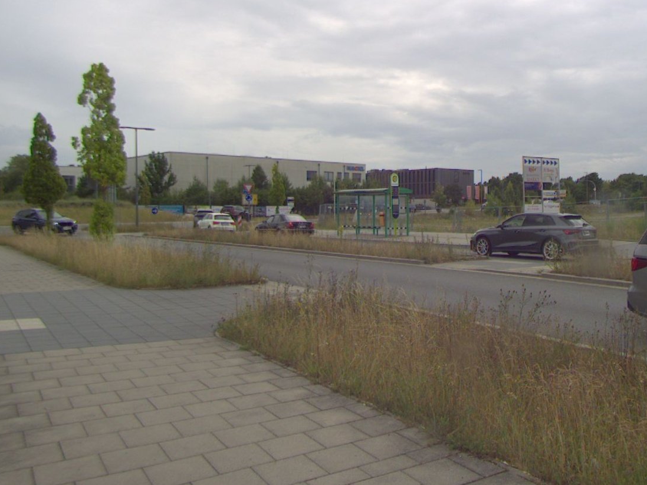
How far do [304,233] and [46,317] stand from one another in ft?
48.4

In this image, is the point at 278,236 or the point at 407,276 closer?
the point at 407,276

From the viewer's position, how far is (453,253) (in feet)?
54.2

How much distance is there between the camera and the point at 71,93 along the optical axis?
1919 centimetres

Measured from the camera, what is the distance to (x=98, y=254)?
49.2ft

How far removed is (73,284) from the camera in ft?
40.6

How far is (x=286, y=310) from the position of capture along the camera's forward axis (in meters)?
7.99

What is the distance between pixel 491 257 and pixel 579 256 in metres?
3.54

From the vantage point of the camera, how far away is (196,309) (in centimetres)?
955

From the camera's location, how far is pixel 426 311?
8070 mm

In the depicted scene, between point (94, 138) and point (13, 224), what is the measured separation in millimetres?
17081

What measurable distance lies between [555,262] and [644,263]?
19.8 feet

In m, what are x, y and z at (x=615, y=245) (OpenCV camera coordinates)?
(3.73, 0.04, 7.02)

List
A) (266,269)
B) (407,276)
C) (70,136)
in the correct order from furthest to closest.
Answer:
(70,136), (266,269), (407,276)

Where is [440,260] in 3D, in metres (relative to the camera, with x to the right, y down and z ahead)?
(3.13, 0.47, 15.21)

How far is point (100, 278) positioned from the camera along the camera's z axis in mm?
13049

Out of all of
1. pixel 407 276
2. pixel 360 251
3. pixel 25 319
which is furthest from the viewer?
pixel 360 251

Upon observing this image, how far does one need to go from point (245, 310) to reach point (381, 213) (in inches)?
910

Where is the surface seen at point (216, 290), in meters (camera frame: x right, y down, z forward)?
(-1.97, 0.87, 11.42)

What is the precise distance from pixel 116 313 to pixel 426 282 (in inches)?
225

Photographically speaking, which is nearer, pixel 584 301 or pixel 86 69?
pixel 584 301

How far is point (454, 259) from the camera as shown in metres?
15.4

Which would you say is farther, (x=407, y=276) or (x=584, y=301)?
(x=407, y=276)
